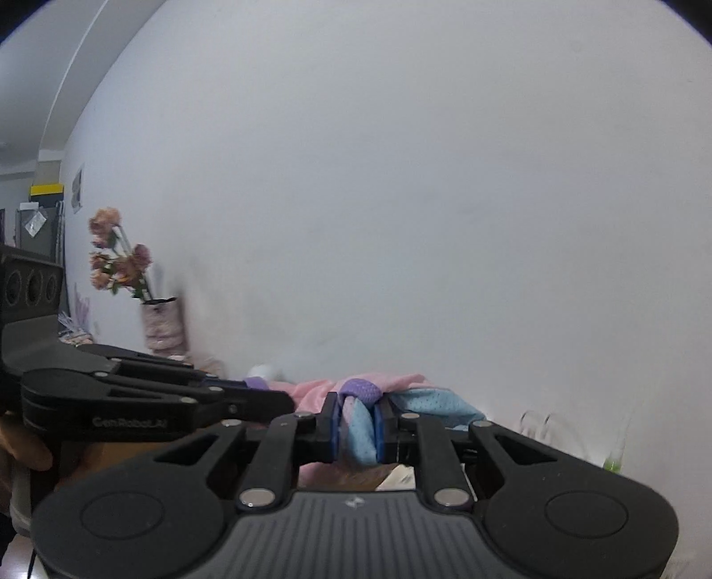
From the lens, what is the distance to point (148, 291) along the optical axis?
89.9cm

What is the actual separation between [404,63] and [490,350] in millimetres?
537

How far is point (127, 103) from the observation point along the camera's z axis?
1.05 meters

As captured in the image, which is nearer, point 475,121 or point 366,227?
point 475,121

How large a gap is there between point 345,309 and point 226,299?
378mm

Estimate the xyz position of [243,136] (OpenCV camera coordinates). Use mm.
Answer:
(-285, -460, 691)

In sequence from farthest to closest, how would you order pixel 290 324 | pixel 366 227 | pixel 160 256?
pixel 160 256 → pixel 290 324 → pixel 366 227

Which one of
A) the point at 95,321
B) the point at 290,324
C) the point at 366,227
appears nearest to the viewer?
the point at 366,227

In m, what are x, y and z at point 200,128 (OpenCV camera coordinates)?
(-0.470, -0.574, 0.772)

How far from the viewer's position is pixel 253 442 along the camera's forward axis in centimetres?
8.3

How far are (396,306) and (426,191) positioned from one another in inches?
8.33

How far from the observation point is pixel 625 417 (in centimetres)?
40.2

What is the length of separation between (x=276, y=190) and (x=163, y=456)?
700 mm

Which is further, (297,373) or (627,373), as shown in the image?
(297,373)

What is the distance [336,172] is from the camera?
1.932ft

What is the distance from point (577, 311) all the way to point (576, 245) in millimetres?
103

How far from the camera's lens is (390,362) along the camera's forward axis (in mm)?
624

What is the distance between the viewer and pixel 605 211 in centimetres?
36.2

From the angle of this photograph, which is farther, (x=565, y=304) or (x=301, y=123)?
(x=301, y=123)

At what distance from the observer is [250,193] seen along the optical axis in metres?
0.71

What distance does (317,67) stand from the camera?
0.55 metres

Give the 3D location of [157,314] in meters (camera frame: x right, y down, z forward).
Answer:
(-0.628, -0.024, 0.896)

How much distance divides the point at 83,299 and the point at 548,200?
270.4 centimetres
